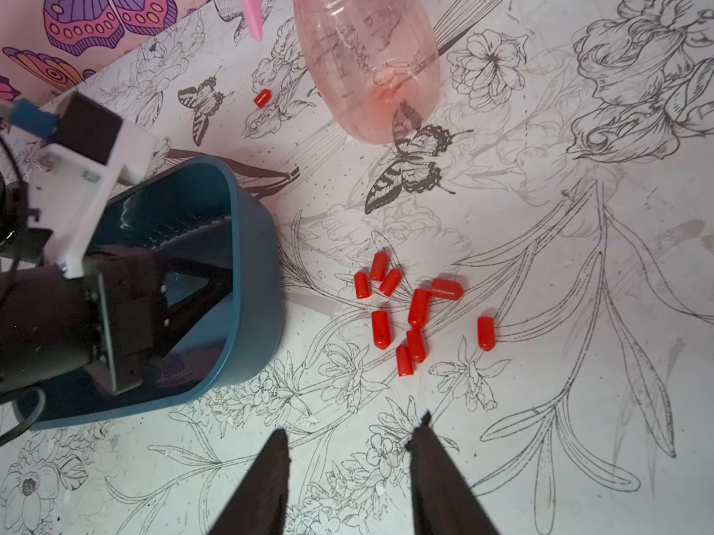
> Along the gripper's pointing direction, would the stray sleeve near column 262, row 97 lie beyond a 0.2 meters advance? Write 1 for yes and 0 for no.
1
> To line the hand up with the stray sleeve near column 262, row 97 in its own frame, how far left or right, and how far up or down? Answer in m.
You'd move 0.091 meters left and 0.066 meters up.
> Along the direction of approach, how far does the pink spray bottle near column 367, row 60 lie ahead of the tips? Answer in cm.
Looks like 16.5 centimeters.
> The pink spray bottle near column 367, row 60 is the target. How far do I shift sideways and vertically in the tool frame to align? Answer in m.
Go 0.008 meters right and 0.093 meters up.
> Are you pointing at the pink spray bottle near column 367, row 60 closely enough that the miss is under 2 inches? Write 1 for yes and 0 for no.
0
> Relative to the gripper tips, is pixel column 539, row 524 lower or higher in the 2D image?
Pixel column 539, row 524 is lower in the 2D image.
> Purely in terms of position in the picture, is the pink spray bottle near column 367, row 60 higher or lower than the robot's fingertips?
In the picture, the pink spray bottle near column 367, row 60 appears higher than the robot's fingertips.
